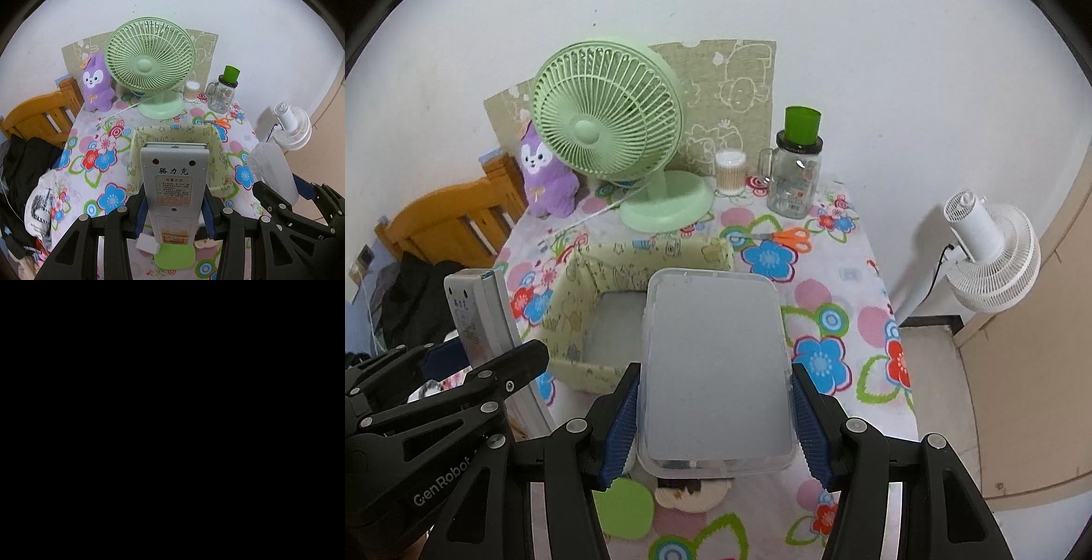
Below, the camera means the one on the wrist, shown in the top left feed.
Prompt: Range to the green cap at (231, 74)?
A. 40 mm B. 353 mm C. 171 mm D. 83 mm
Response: B

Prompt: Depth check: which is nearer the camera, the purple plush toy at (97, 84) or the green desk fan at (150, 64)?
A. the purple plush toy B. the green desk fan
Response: B

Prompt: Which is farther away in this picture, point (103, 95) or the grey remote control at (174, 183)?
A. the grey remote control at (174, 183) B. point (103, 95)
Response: B

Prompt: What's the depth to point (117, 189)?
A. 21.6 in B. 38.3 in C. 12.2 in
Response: C

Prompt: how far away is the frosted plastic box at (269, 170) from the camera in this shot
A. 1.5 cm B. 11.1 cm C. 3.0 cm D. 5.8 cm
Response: B

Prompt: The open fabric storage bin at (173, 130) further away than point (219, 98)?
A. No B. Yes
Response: A

